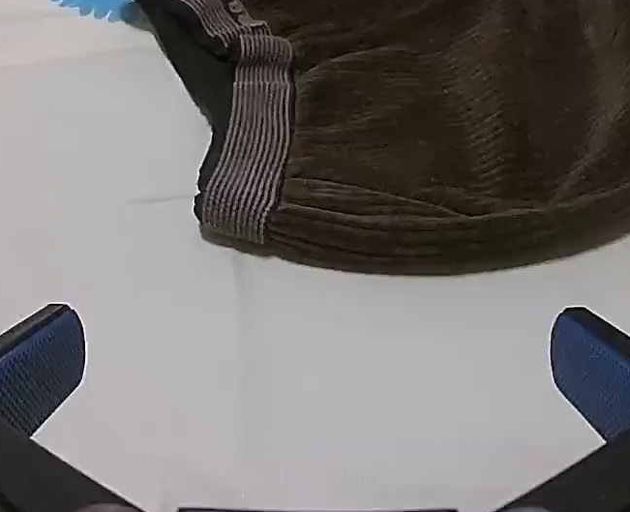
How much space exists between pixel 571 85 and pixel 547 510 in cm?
41.6

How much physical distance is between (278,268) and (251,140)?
0.078 metres

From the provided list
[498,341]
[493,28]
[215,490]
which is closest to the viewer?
[215,490]

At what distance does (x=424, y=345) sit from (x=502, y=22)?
0.237 m

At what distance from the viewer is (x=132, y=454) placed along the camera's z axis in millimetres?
313

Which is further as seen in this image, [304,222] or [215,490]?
[304,222]

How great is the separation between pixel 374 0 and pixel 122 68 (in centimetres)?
18.6

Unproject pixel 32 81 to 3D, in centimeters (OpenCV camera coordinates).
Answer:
(-20.6, -12.1, 48.7)

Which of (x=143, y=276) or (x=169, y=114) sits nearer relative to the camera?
(x=143, y=276)

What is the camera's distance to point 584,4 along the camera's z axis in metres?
0.463

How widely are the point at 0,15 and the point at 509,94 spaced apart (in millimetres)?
418

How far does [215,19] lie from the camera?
1.591ft

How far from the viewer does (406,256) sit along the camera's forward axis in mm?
371

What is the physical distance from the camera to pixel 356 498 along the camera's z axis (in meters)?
0.297

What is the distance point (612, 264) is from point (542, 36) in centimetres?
17.7

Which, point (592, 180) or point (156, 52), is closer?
point (592, 180)

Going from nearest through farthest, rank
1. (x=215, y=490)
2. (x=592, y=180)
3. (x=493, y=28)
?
(x=215, y=490) < (x=592, y=180) < (x=493, y=28)

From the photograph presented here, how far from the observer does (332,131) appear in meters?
0.418

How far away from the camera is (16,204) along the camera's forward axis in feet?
1.350

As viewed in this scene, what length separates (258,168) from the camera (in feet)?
1.285

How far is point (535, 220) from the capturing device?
366 mm

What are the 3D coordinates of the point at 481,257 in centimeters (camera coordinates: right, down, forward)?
(8.6, 0.2, 37.2)

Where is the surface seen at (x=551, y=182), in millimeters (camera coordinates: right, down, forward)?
(135, -40, 398)
